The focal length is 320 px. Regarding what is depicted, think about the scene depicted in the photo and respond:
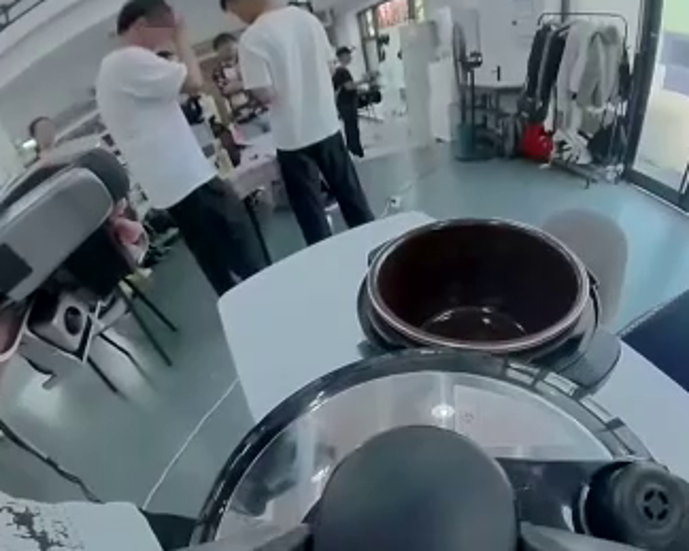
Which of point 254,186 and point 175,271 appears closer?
point 254,186

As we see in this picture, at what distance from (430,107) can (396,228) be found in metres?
4.933

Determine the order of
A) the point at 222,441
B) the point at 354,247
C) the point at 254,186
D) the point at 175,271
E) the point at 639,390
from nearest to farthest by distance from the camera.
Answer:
1. the point at 639,390
2. the point at 354,247
3. the point at 222,441
4. the point at 254,186
5. the point at 175,271

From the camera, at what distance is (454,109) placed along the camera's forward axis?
14.690 feet

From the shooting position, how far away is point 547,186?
309.7 centimetres

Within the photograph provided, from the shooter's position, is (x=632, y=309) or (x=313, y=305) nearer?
(x=313, y=305)

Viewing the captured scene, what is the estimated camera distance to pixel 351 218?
2.408 meters

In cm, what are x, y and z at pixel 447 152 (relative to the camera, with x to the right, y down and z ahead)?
(137.5, -179.0, 447.8)

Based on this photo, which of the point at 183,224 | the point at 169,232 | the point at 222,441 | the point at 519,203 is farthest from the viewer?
the point at 169,232

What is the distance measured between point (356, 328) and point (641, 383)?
0.549 metres

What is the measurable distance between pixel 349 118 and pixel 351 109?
14.1 cm

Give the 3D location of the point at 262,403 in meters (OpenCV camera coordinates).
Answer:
(-0.163, 0.234, 0.584)

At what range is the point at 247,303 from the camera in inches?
34.25

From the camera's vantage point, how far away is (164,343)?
93.33 inches

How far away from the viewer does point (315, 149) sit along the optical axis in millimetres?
2071

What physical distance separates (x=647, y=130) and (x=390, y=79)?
4325 millimetres

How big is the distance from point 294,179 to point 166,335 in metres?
1.513

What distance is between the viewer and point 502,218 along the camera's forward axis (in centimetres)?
270.0

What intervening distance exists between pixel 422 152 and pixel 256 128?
2.241m

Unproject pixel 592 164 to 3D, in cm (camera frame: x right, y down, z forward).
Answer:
(267.4, -143.8, 307.4)

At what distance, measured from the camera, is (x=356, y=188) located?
2.280 m

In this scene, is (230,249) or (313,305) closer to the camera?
(313,305)

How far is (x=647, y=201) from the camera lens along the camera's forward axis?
8.436ft
